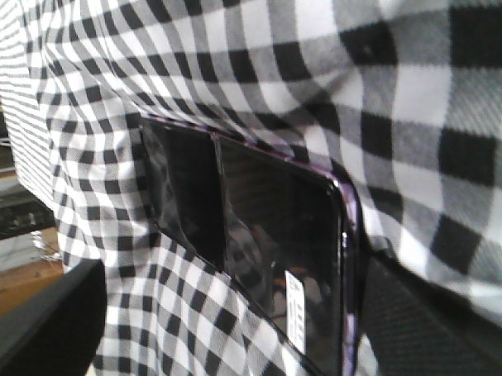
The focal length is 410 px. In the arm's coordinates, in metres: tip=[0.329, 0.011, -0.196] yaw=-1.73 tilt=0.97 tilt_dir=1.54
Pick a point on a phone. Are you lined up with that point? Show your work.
Phone: pixel (270, 247)
Where the gripper would land if it went straight down: (307, 258)
Gap right in the picture ≈ -0.022 m
Gap up in the picture ≈ -0.011 m, ignoring height (the point only appears above the landing spot because of the viewpoint)
Picture right, in the arm's axes = (cos(yaw), sin(yaw)) = (cos(-1.73), sin(-1.73)) = (-0.159, -0.987)
Picture up, in the arm's axes = (-sin(yaw), cos(yaw)) = (0.987, -0.159)
Move = gap right · picture right + gap up · picture up = -0.022 · (-0.159, -0.987) + (-0.011) · (0.987, -0.159) = (-0.007, 0.023) m
Target = tip + move = (0.329, 0.011) + (-0.007, 0.023) = (0.322, 0.034) m
Length of the move = √((-0.007)² + 0.023²) = 0.024 m
Lined up (within 0.02 m)? 0.024 ≥ 0.02, so no
